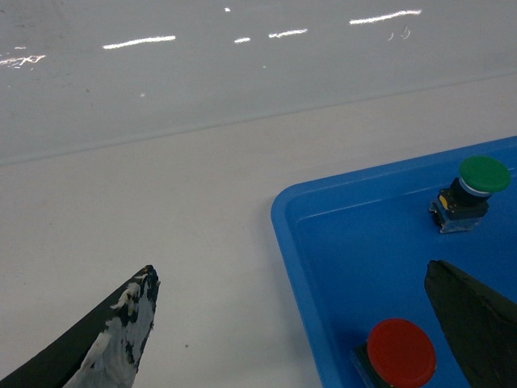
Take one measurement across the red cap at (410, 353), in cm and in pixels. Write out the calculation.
Real size ≈ 3.7 cm
Edges: (367, 353), (435, 353)
Size in pixels = 435 − 367 = 68 px
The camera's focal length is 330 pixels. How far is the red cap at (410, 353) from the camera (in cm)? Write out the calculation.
Distance from the camera = focal length × real size ÷ size in pixels = 330 × 3.7 ÷ 68 = 18.0 cm
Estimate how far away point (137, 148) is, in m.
0.420
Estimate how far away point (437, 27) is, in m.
0.447
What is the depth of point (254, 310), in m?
0.283
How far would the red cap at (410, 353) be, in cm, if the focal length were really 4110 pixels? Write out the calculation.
Distance from the camera = focal length × real size ÷ size in pixels = 4110 × 3.7 ÷ 68 = 223.6 cm
